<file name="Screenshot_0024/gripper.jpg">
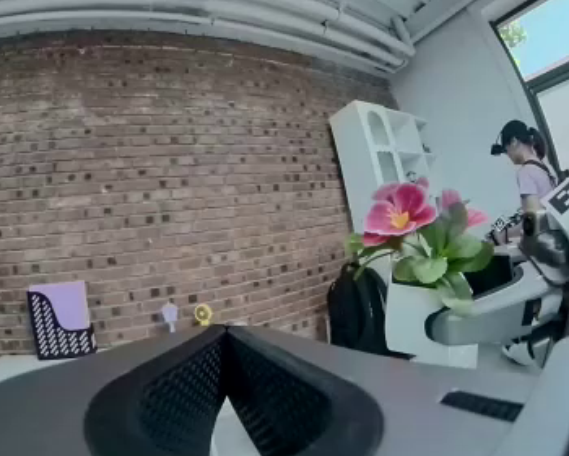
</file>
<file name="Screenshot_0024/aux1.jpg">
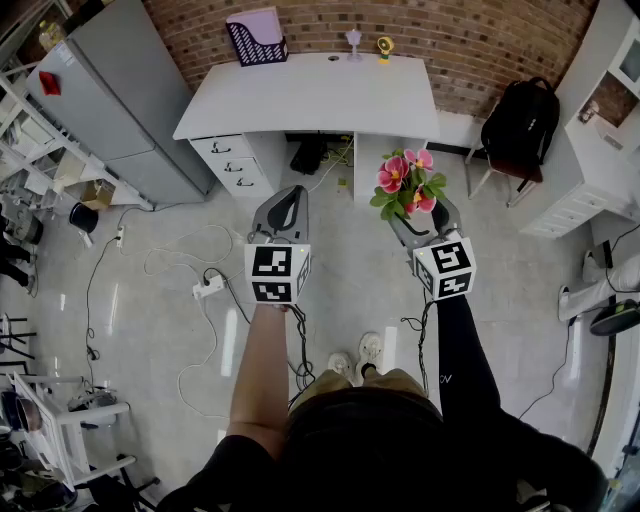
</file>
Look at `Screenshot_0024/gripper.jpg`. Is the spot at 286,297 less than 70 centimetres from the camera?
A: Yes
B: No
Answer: B: No
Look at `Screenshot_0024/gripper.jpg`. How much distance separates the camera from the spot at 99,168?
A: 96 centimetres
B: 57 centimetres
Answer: A: 96 centimetres
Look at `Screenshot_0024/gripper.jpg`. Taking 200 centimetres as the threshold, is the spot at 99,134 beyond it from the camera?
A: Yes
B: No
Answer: B: No
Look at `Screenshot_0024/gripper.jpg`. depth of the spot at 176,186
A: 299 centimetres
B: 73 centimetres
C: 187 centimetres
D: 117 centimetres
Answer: D: 117 centimetres
